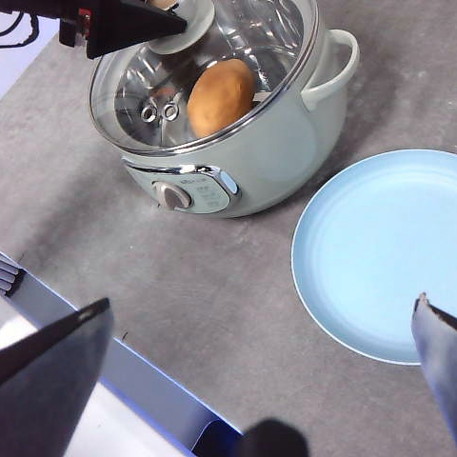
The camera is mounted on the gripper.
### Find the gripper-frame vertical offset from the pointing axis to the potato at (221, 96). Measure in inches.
Move the gripper 1.5in up.

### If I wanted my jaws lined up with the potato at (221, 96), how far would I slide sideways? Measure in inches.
Maybe 1.7in left.

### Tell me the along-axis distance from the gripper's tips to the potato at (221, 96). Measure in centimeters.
Close to 32.8cm.

